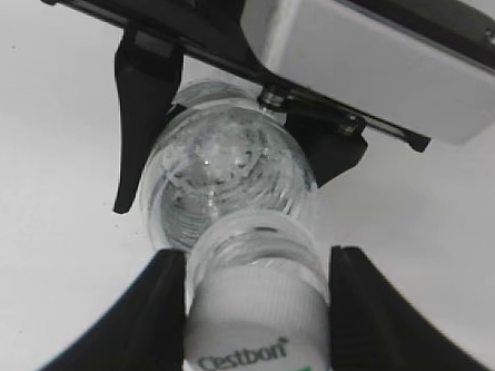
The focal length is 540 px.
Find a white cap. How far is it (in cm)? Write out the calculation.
Location: (258, 323)
Opposite edges: (186, 333), (328, 333)
Size in the image = 328 - 186 = 142 px
True size ~ 2.8 cm
Distance from the camera = focal length * true size / size in the image = 540 * 2.8 / 142 = 10.6 cm
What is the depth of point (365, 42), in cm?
12.3
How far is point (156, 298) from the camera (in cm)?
9.4
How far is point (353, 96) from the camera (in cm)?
13.3
